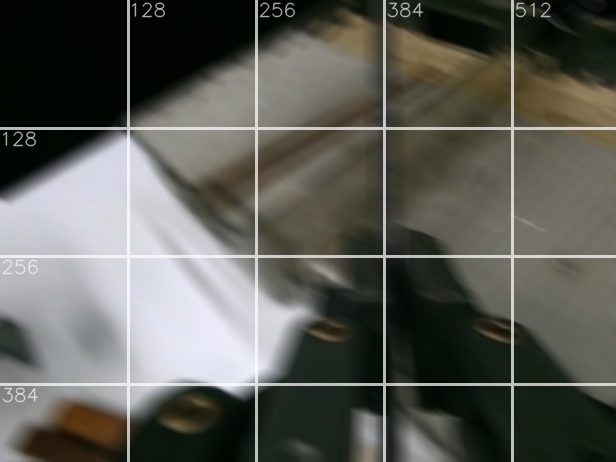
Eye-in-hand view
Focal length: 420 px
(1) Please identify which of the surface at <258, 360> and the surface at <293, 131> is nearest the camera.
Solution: The surface at <258, 360>
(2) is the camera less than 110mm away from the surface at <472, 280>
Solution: Nope
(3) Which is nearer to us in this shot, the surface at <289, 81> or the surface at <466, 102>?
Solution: The surface at <466, 102>
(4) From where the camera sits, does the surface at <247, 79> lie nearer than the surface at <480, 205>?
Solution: Nope
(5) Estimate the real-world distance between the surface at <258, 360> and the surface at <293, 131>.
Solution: 206mm
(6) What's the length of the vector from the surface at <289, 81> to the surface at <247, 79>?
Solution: 41mm
